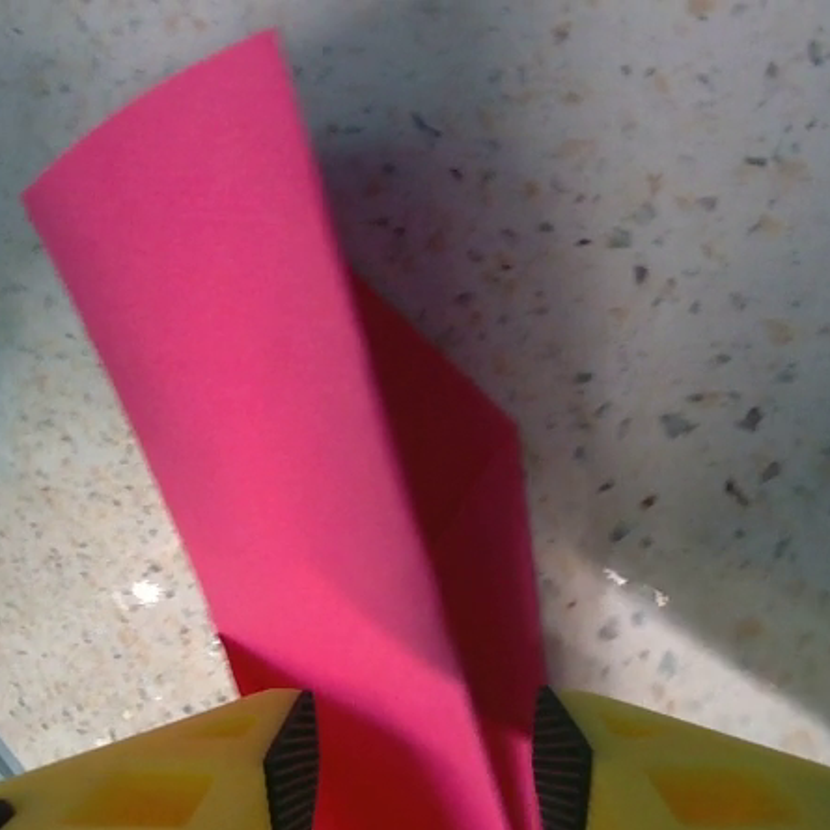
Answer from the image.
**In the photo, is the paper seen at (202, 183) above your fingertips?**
Yes.

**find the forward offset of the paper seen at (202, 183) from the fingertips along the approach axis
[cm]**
That'd be 3.2 centimetres.

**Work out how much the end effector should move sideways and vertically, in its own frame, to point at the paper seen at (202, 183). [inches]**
It's 1.2 inches left and 2.4 inches up in the gripper's frame.

